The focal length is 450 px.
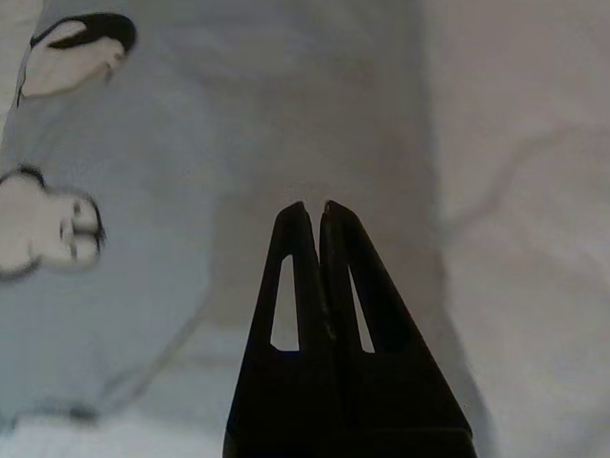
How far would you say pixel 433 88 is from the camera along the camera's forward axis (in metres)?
0.441

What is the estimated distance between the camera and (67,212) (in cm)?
25.1

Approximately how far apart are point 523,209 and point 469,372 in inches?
5.79

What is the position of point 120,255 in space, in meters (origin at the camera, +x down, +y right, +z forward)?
(0.015, -0.102, 0.246)

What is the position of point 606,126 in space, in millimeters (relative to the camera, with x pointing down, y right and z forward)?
(-93, 272, 419)

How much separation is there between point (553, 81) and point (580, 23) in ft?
0.254

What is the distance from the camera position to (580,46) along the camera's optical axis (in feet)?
1.481

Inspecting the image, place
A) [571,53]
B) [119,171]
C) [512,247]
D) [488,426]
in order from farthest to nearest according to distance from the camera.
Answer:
1. [571,53]
2. [512,247]
3. [488,426]
4. [119,171]

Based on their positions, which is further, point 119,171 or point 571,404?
point 571,404

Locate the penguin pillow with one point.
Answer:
(228, 106)

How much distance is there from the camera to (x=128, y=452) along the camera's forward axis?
0.334 metres

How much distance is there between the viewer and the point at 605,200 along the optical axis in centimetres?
39.3

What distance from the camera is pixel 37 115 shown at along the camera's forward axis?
0.281m

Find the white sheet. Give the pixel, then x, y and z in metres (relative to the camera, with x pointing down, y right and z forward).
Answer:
(571, 225), at (-0.003, 0.222, 0.386)

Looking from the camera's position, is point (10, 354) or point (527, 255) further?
point (527, 255)

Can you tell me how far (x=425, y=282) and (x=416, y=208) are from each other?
6.5cm

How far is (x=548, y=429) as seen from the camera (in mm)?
328

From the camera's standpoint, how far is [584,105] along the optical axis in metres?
0.428

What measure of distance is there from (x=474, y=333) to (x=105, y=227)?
0.276 metres
